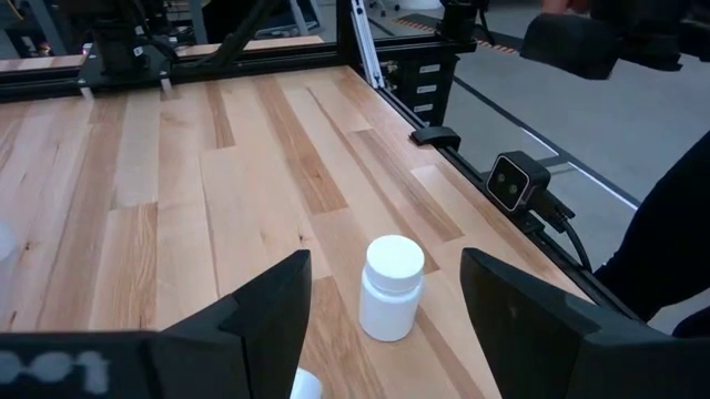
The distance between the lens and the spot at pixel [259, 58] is 0.618 meters.
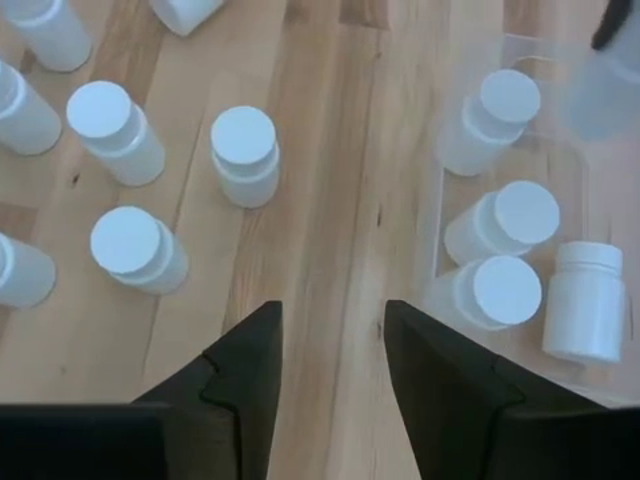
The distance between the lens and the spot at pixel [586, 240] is 0.319 meters.
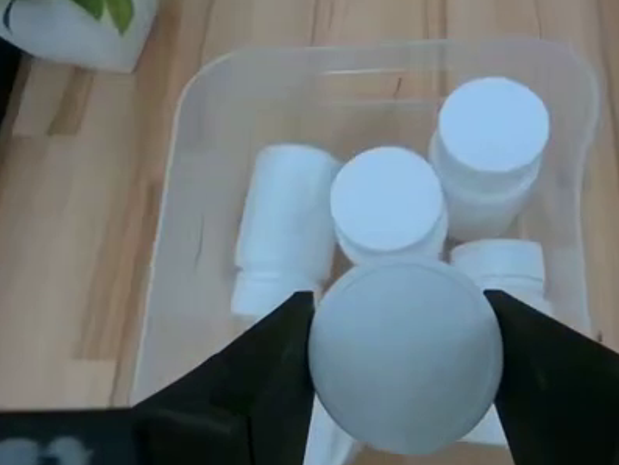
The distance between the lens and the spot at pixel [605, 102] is 0.227 meters.
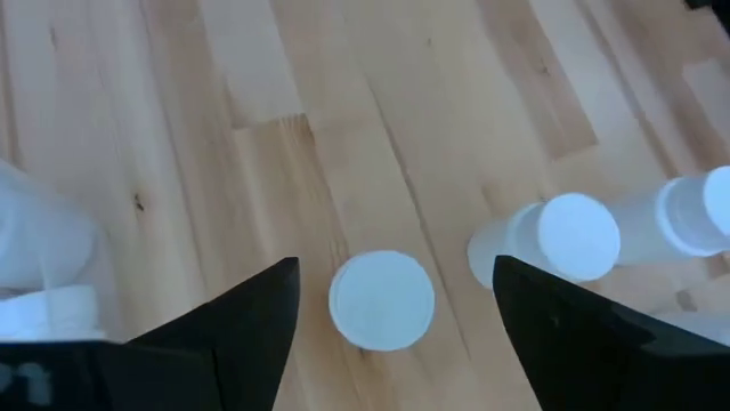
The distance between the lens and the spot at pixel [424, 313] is 0.132 meters.
